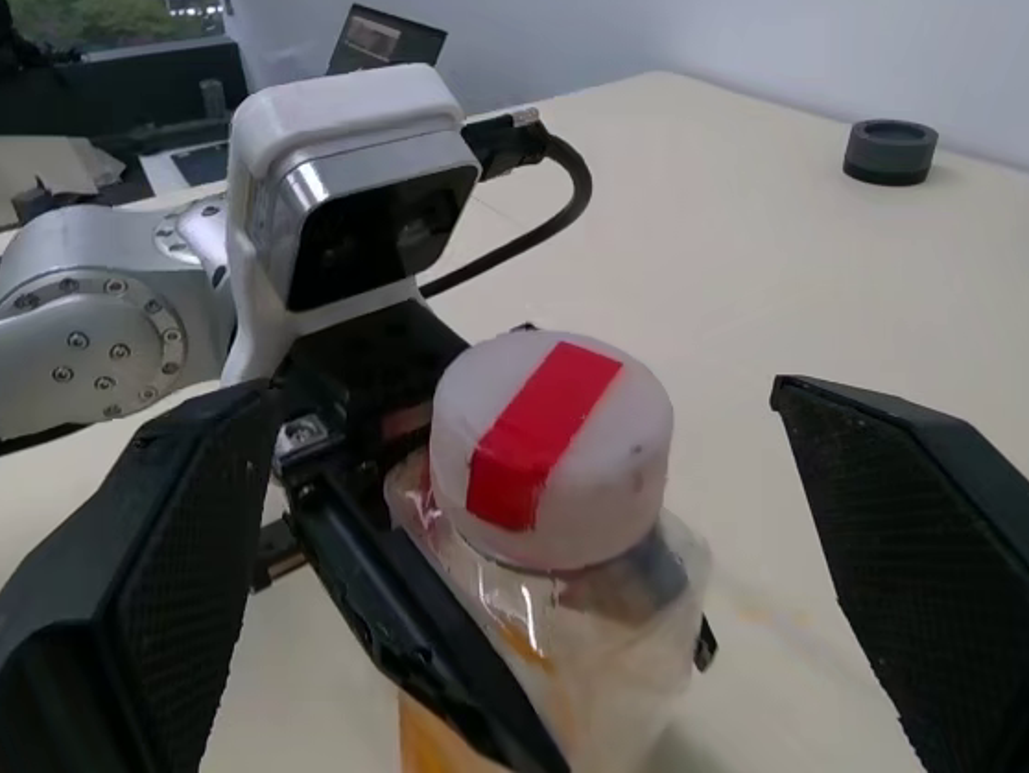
Input: teleop here, will the cap @ (550, 436) fit between the pads at 2cm open?
Output: no
Input: Camera distance of the cap @ (550, 436), in cm?
Output: 11cm
